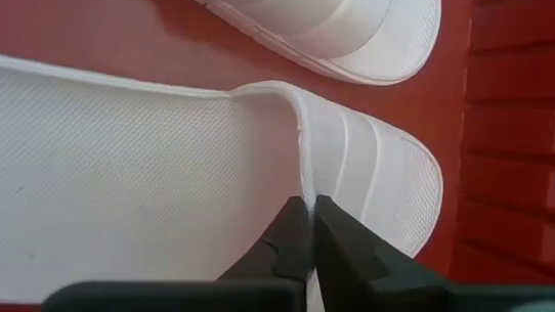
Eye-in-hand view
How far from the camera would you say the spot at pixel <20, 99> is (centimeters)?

11.6 cm

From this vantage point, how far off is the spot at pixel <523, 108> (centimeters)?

20.1 cm

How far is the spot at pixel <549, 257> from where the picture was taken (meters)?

0.195 m

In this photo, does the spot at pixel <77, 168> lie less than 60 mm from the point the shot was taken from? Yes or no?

no

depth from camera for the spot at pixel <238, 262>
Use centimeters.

6.4 cm

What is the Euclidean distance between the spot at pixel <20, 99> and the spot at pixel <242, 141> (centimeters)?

8.3 cm

